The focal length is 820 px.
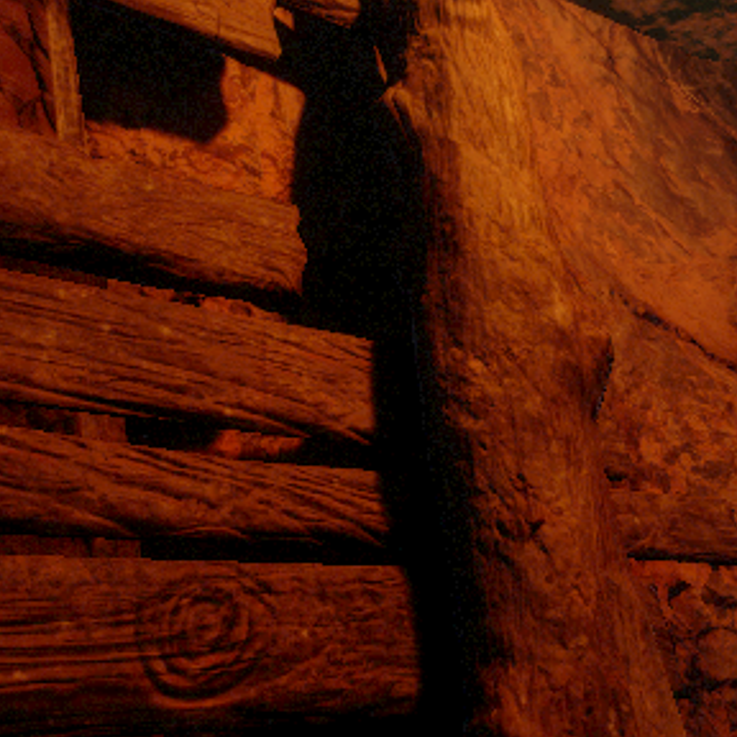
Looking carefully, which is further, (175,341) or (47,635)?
(175,341)

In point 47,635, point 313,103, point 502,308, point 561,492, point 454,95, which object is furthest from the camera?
point 313,103

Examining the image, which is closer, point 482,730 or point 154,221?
point 482,730

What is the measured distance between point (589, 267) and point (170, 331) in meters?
2.10

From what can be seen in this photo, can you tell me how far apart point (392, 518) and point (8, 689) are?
0.70 m

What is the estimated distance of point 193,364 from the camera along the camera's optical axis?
1.52 m

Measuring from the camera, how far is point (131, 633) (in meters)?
1.26

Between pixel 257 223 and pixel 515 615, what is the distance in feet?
3.07

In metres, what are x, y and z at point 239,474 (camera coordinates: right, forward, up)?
(-0.22, 1.47, -0.18)

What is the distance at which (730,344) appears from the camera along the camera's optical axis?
324 cm

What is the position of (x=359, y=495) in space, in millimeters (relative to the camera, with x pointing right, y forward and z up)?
(-12, 1567, -237)

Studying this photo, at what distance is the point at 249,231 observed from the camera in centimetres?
171

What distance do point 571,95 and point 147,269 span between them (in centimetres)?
277

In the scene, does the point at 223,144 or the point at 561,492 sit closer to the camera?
the point at 561,492

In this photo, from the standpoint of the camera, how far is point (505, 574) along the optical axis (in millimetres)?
1379

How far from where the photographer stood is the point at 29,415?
55.6 inches

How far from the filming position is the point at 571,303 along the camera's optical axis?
165cm

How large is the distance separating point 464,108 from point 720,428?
1699mm

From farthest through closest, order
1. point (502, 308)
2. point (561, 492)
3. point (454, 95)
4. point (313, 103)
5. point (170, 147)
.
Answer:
point (313, 103)
point (170, 147)
point (454, 95)
point (502, 308)
point (561, 492)

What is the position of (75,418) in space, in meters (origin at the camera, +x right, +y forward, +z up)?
(-0.50, 1.45, -0.08)

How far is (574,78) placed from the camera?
3.78 metres

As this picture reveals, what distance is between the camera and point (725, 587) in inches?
104

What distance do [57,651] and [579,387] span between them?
3.27ft
